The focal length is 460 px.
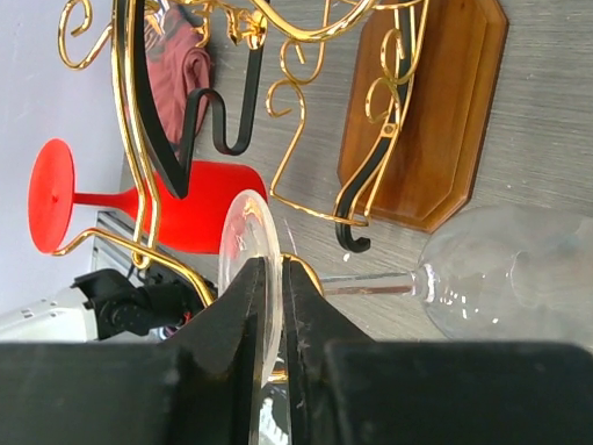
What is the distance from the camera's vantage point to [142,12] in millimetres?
205

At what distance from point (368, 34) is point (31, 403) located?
46.4 cm

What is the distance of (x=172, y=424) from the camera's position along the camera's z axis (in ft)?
0.132

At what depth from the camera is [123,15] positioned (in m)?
0.203

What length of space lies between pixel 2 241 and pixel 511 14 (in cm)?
81.4

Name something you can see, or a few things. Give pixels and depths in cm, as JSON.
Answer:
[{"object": "worktop", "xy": [588, 69], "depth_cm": 32.8}]

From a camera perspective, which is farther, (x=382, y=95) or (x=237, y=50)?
(x=237, y=50)

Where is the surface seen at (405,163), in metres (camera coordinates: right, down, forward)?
(0.098, -0.054, 0.415)

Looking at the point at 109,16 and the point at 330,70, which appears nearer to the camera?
the point at 330,70

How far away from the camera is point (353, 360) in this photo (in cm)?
3.6

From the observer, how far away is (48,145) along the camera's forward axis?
0.293m

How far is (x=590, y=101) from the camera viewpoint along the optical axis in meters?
0.329

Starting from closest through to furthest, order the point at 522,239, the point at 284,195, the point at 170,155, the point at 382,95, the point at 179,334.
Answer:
the point at 179,334, the point at 170,155, the point at 522,239, the point at 382,95, the point at 284,195

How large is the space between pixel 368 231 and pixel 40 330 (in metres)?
0.386

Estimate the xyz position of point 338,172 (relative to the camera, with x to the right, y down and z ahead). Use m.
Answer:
(0.043, -0.052, 0.476)

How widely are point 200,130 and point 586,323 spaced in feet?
1.660

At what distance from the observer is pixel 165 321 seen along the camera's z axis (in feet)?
2.060

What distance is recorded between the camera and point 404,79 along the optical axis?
0.389 meters
